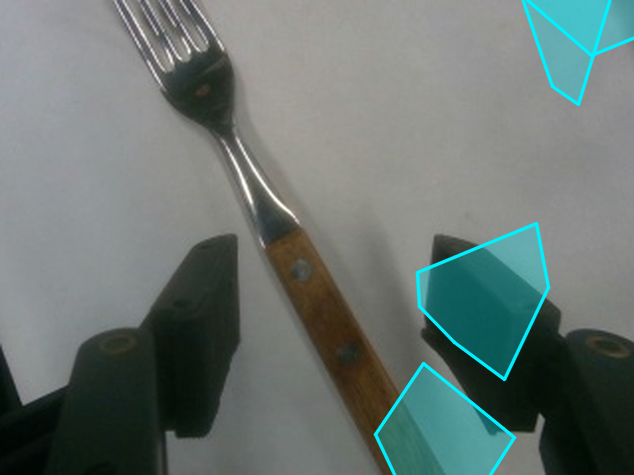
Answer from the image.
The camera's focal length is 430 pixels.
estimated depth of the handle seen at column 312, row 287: 12 cm
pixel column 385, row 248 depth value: 13 cm
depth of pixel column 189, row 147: 13 cm
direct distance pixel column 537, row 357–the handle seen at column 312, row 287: 6 cm
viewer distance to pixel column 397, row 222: 13 cm
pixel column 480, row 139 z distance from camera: 13 cm
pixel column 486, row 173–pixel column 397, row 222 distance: 3 cm
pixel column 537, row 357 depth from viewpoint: 7 cm
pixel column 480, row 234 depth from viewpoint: 13 cm
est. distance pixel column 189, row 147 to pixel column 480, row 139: 9 cm
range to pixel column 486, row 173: 13 cm
